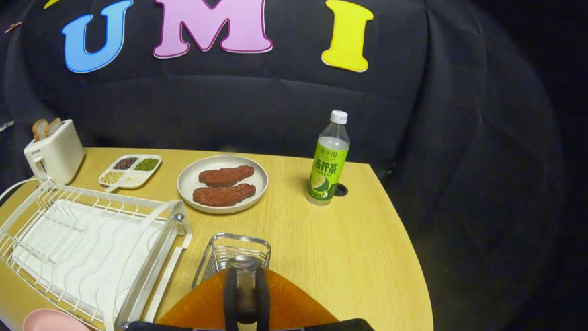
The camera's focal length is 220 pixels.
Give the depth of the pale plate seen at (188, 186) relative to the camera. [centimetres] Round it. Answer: 43
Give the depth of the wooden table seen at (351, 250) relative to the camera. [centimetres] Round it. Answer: 35
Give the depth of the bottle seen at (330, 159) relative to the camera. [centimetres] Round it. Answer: 39
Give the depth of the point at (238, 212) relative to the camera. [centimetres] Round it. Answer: 40
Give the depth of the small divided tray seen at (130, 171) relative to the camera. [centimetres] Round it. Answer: 44
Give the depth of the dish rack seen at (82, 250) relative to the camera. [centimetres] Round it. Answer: 21
